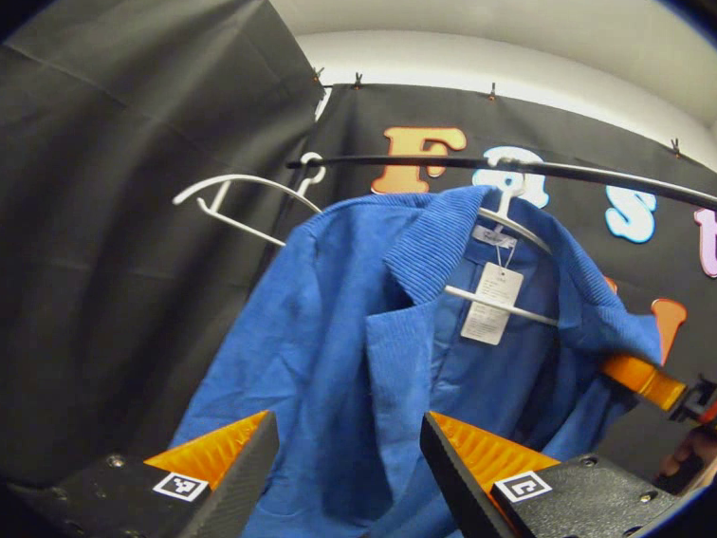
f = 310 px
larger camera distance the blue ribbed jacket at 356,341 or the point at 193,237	point at 193,237
